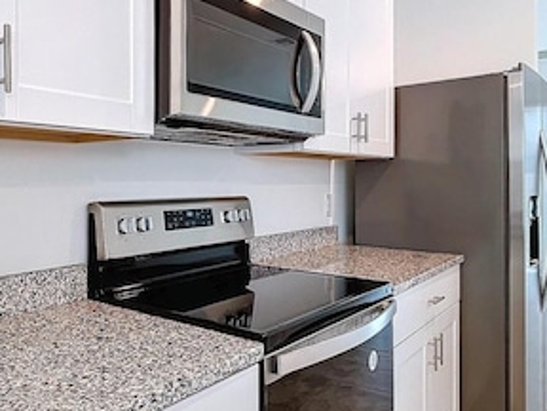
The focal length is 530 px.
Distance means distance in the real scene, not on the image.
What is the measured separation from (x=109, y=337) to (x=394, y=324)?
1.03 meters

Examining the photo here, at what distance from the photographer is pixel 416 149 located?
106 inches

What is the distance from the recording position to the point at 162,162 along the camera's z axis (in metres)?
1.72

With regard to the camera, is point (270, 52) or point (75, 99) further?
point (270, 52)

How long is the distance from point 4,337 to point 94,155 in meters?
0.59

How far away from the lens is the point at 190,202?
176 cm

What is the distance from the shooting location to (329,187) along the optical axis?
280 cm

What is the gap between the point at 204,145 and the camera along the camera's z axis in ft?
6.08

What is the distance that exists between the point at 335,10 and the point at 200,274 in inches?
45.2

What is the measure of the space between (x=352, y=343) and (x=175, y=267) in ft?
1.95

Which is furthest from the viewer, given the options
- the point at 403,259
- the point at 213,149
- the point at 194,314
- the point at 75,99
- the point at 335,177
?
the point at 335,177

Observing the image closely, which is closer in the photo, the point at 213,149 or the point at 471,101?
the point at 213,149

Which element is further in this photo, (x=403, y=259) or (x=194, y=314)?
(x=403, y=259)

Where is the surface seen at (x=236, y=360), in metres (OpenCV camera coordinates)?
(-0.08, 0.31, 1.07)

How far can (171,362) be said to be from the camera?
3.27 feet

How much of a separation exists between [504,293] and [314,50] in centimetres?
145

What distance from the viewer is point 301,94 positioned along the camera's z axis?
1.75 metres

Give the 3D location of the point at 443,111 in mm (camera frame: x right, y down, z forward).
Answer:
(777, -454, 2609)

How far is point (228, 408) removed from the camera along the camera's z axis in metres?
1.05

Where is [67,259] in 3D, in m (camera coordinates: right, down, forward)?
(-0.58, 0.15, 1.41)

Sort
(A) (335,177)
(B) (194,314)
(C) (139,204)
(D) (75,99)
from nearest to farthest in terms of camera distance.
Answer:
(D) (75,99)
(B) (194,314)
(C) (139,204)
(A) (335,177)

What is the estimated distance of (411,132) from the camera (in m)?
2.70

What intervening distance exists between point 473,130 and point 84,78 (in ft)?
6.36
